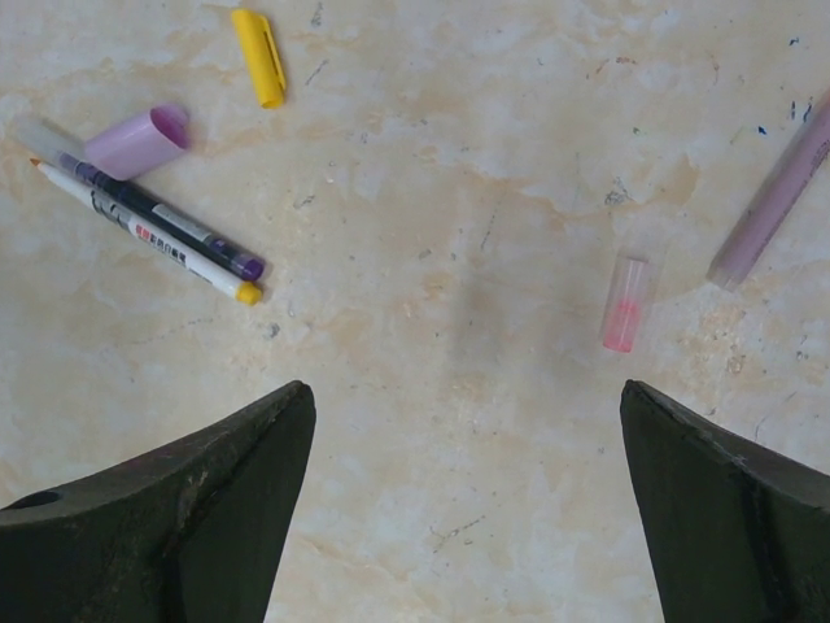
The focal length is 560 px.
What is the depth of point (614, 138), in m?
0.235
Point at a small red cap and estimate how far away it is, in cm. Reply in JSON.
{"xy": [625, 301], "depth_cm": 24.1}
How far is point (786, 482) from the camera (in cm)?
8.3
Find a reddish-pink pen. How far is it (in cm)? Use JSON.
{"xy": [787, 175], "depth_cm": 22.0}
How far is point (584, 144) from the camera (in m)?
0.237
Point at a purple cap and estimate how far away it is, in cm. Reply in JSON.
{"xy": [139, 140], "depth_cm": 24.8}
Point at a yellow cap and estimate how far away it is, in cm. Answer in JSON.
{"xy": [260, 56], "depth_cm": 24.6}
